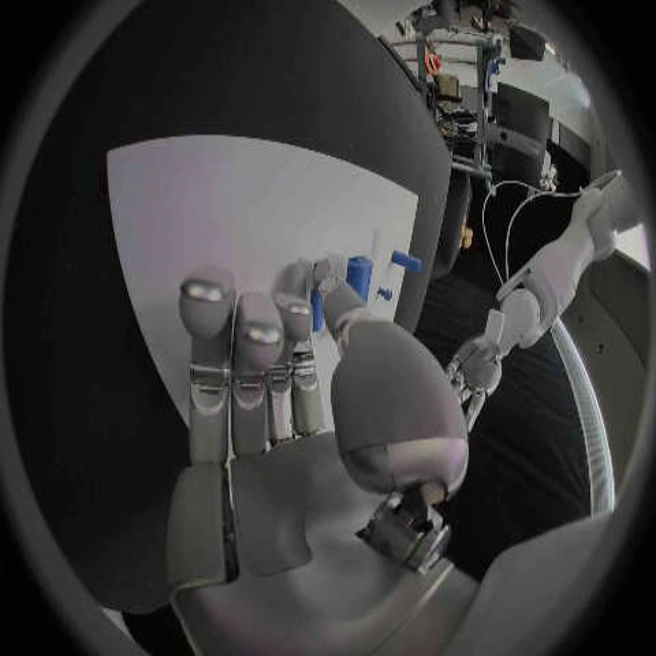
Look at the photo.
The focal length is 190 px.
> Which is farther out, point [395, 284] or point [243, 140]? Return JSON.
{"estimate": "point [395, 284]"}
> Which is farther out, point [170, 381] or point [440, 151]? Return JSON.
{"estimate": "point [440, 151]"}
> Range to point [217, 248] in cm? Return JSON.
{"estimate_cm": 8.5}
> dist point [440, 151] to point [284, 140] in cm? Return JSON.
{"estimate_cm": 44.0}
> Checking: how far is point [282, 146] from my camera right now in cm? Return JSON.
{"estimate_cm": 8.8}
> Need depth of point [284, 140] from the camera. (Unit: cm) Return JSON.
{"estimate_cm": 8.7}
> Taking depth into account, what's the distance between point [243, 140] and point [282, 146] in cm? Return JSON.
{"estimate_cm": 2.5}
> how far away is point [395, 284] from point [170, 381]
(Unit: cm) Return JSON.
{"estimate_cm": 32.5}
